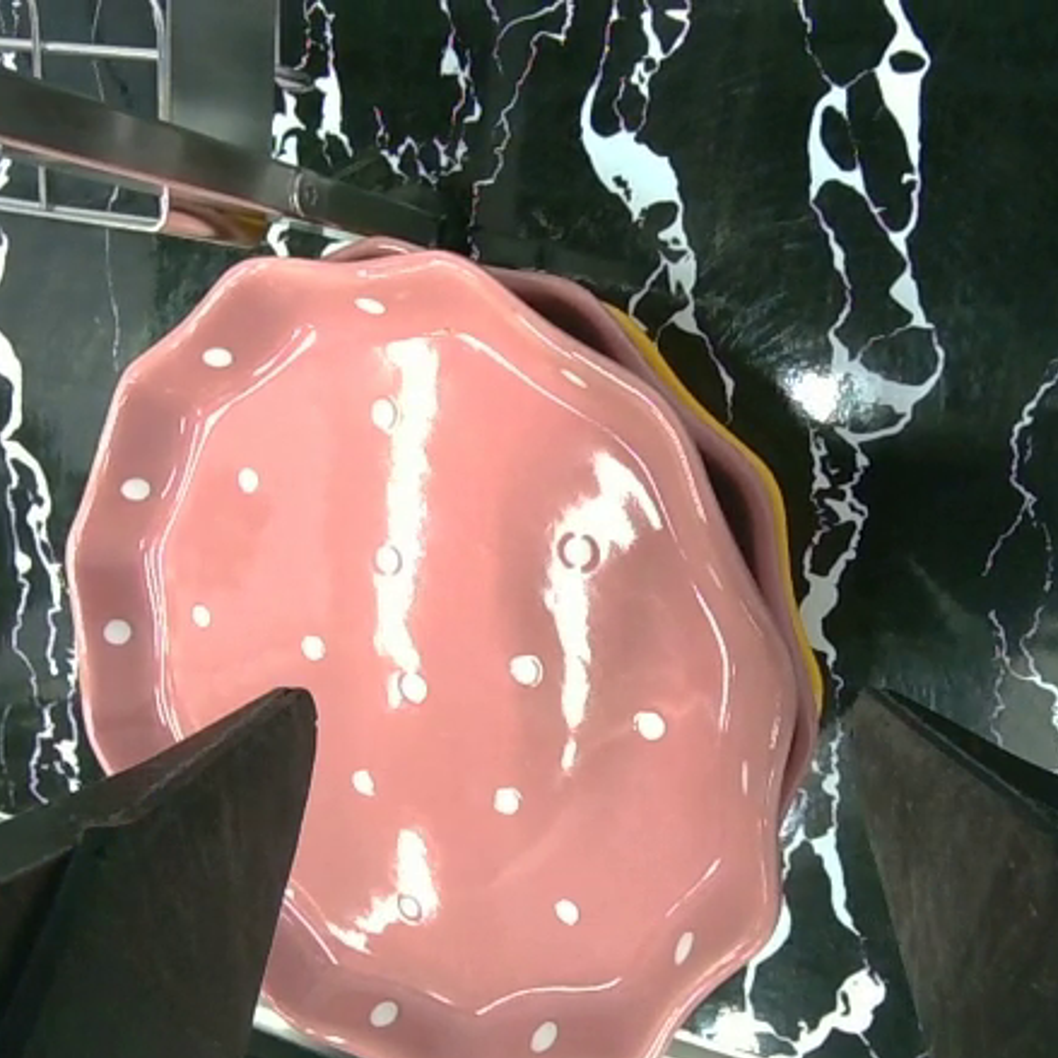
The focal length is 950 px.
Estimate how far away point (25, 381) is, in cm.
30.6
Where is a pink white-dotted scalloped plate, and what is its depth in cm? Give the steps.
Location: (379, 495)
Opposite edges: (196, 315), (686, 1010)
Span in the image = √((686 − 196)² + (1010 − 315)²) = 850 px
Actual span ≈ 18.6 cm
Depth = focal length × actual span / span in the image = 950 × 18.6 / 850 = 20.8 cm
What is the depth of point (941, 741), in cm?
11.4
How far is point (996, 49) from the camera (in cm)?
19.6
